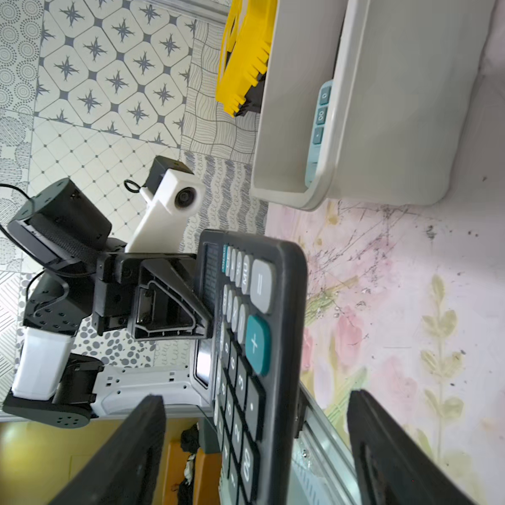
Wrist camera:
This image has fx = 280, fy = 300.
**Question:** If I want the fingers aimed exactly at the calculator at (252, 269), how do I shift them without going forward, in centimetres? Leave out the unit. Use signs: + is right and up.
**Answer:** [-0.1, 2.8]

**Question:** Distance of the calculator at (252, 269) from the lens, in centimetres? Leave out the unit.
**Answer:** 11.8

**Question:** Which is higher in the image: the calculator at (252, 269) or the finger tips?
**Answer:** the calculator at (252, 269)

